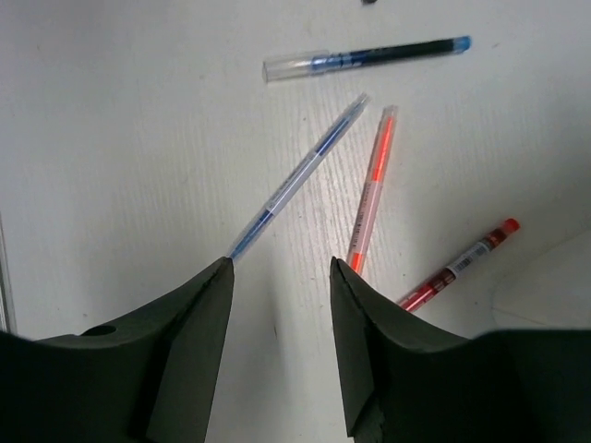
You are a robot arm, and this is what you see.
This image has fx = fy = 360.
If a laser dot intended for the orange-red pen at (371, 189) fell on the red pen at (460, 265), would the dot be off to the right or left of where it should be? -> Right.
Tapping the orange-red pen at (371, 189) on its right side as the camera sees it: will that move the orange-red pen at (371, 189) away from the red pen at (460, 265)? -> Yes.
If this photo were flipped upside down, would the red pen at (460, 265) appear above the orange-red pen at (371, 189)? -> Yes.
